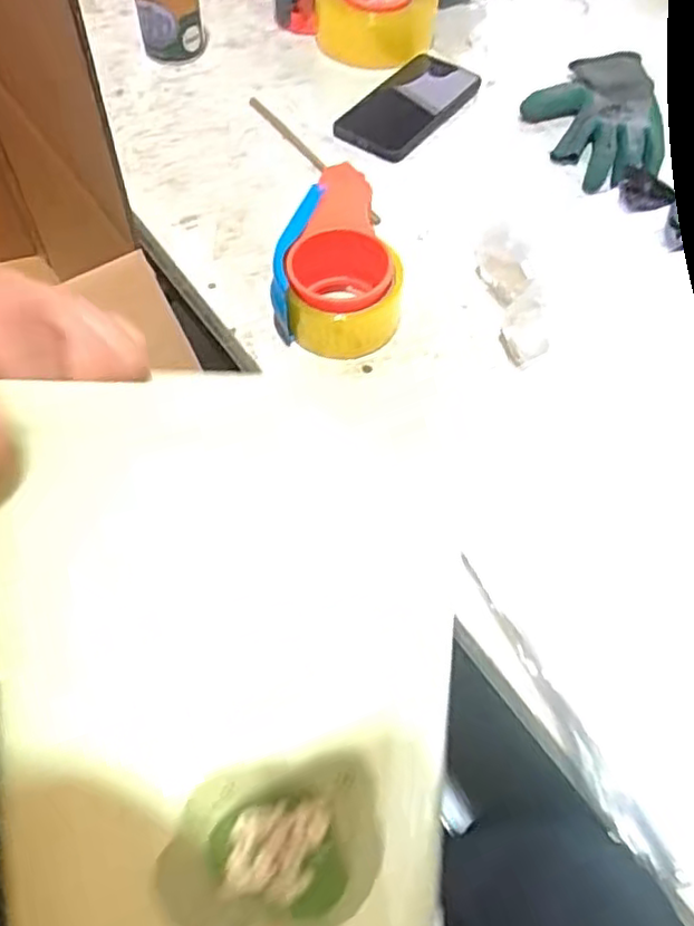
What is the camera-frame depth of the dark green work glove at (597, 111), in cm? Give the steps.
Opposite edges: (520, 120), (653, 84)
Physical size parallel to the image plane ≈ 13.9 cm
Size in the image = √((653 − 520)² + (120 − 84)²) = 138 px
Focal length ≈ 720 px
Distance from the camera = focal length × physical size ÷ size in the image = 720 × 13.9 ÷ 138 = 72.5 cm
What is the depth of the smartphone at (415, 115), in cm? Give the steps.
Opposite edges: (358, 149), (454, 65)
Physical size parallel to the image plane ≈ 13.0 cm
Size in the image = √((454 − 358)² + (149 − 65)²) = 128 px
Distance from the camera = focal length × physical size ÷ size in the image = 720 × 13.0 ÷ 128 = 73.1 cm
